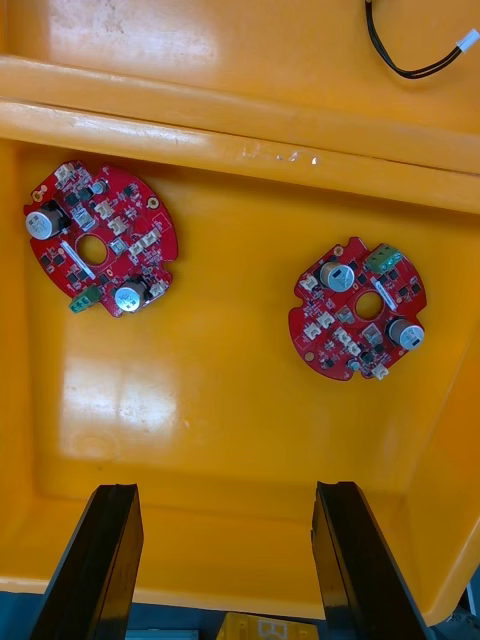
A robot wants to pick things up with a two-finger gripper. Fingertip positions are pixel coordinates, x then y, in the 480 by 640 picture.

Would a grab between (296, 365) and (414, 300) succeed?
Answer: Yes

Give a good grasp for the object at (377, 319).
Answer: [[272, 305], [409, 251]]

